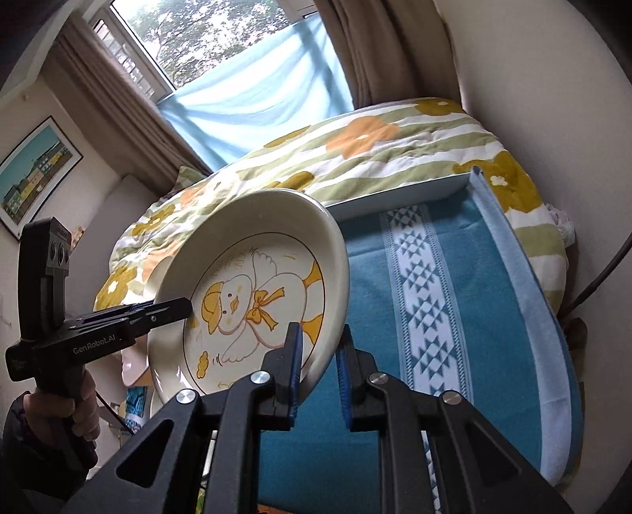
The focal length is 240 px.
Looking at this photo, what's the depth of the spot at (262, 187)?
35.3 inches
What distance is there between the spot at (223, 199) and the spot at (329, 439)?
40.4 inches
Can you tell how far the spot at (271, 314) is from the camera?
6.1 inches
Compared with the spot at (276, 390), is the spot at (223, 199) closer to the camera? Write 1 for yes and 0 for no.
0
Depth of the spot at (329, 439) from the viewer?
8.0 inches
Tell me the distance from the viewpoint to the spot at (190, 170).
55.8 inches
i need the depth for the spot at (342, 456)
7.4 inches
